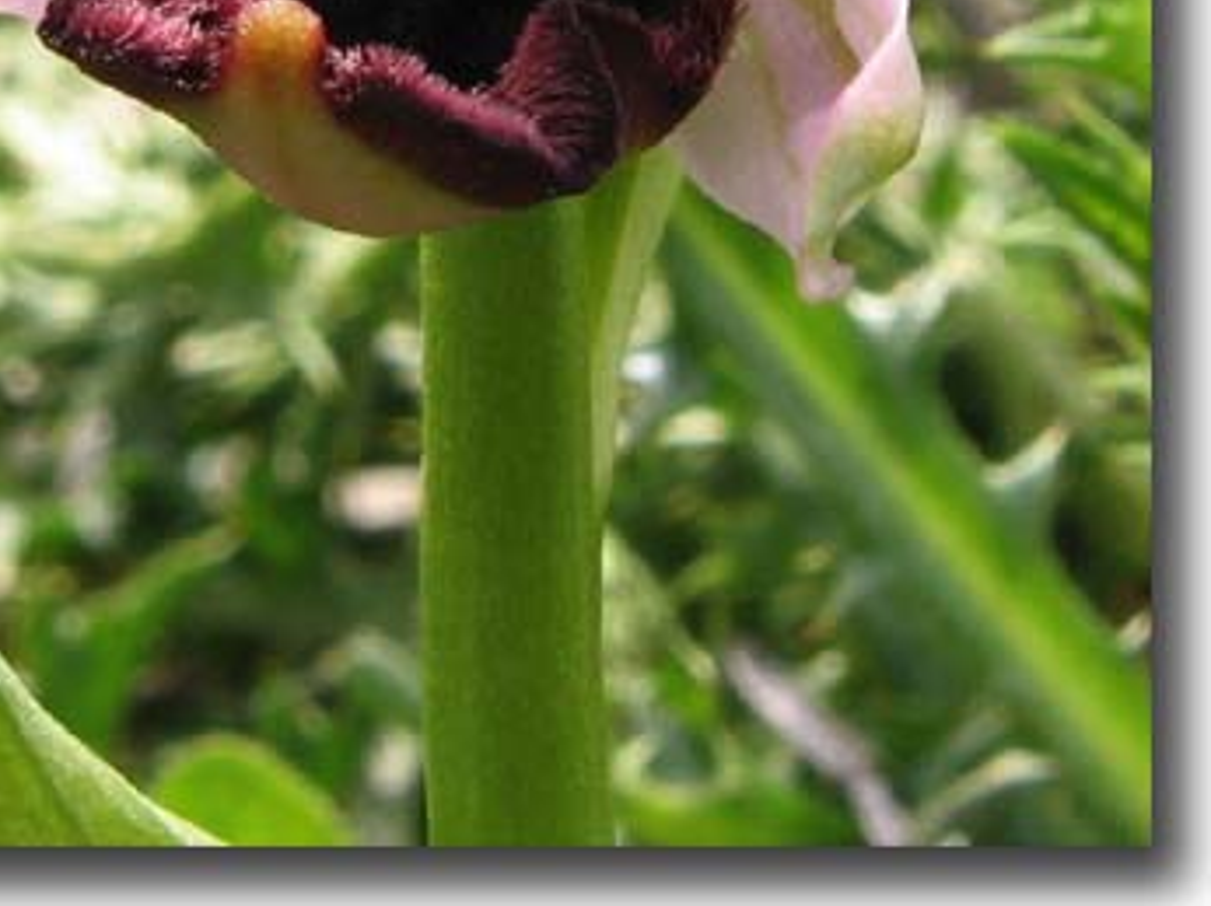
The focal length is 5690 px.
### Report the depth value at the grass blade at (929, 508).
It's roughly 0.215 m from the lens.

